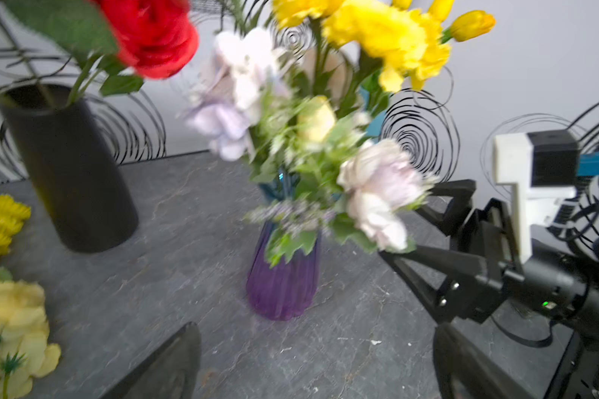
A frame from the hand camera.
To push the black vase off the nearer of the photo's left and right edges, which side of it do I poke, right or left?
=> Right
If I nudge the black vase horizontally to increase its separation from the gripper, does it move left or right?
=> Left
